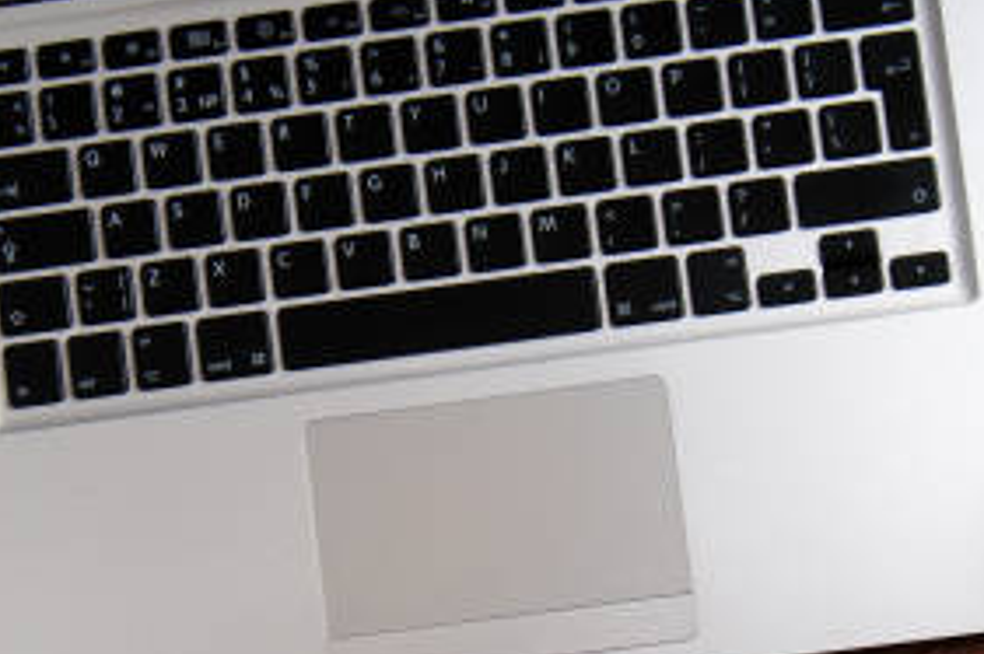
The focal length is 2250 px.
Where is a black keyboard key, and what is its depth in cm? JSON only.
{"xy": [439, 320], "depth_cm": 65.2}
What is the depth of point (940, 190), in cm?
64.3
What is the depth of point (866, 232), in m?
0.641
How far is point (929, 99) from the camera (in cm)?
64.5
